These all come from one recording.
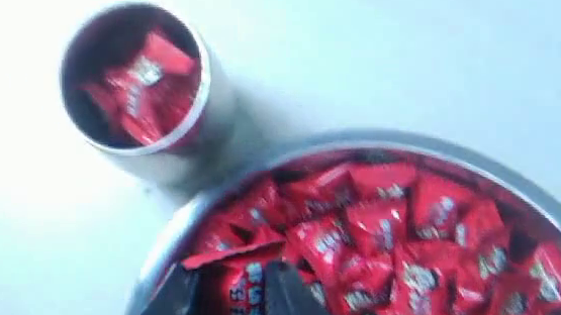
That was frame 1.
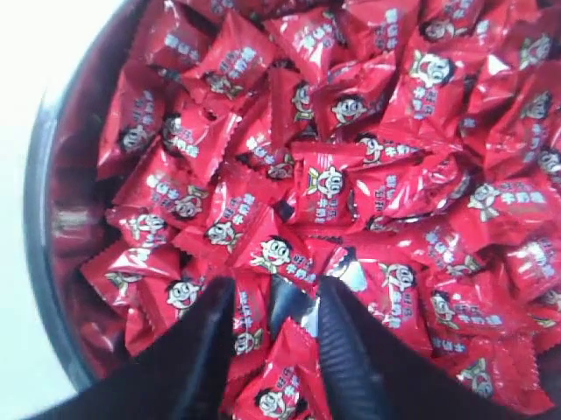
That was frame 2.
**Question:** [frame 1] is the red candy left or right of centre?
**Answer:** Right

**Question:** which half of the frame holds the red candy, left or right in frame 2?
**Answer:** Left

